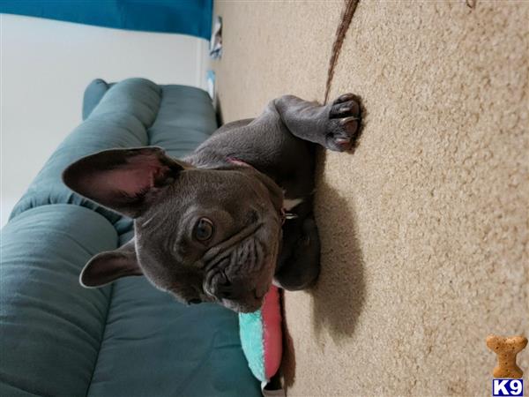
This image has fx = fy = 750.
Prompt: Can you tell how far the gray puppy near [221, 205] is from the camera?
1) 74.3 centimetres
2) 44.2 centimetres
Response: 1)

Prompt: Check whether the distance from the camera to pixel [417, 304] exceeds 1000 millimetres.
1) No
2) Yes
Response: 1)

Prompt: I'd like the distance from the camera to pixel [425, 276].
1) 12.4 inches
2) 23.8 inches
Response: 2)

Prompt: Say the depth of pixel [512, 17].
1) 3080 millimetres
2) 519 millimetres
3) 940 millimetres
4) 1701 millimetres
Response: 2)

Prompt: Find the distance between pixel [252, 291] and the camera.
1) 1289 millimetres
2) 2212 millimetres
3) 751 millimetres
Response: 3)

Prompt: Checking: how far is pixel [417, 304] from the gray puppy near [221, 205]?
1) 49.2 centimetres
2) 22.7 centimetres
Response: 2)

